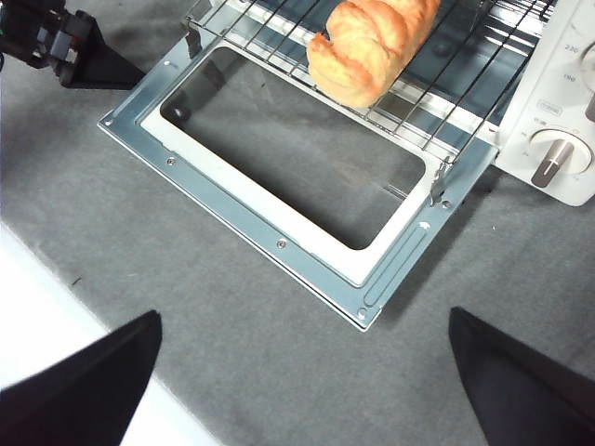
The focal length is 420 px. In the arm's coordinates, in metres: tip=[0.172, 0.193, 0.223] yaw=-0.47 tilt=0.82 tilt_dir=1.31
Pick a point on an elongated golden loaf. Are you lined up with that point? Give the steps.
Elongated golden loaf: at (372, 42)
Spot straight below the gripper: (363, 376)
Error right in the image ≈ 0.024 m
Error up in the image ≈ 0.182 m
Image right, in the arm's axes = (cos(yaw), sin(yaw)) = (cos(-0.47), sin(-0.47)) = (0.892, -0.453)
Image up, in the arm's axes = (-sin(yaw), cos(yaw)) = (0.453, 0.892)
Move = error right * image right + error up * image up = 0.024 * (0.892, -0.453) + 0.182 * (0.453, 0.892) = (0.104, 0.151) m
Target = tip + move = (0.172, 0.193) + (0.104, 0.151) = (0.276, 0.344) m
Length of the move = sqrt(0.104^2 + 0.151^2) = 0.183 m
Lined up (within 0.02 m)? 0.183 >= 0.02, so no
